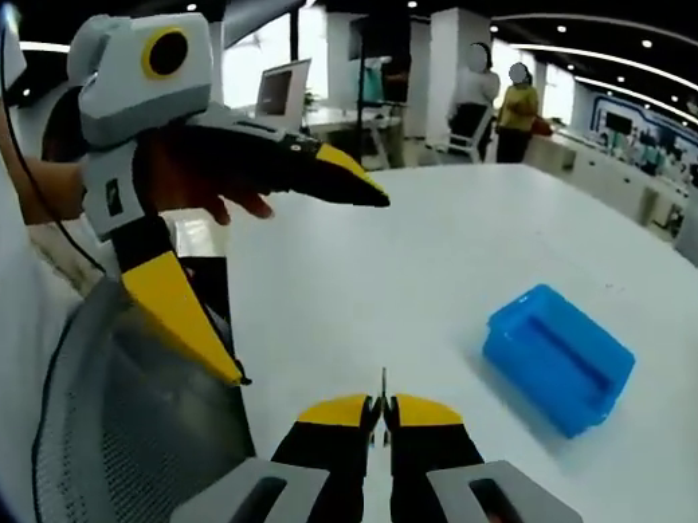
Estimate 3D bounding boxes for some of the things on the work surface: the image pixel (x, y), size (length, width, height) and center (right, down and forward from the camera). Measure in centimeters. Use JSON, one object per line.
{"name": "blue plastic tray", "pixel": [567, 364], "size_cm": [19.0, 15.1, 4.9], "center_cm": [24.4, 11.0, 23.6]}

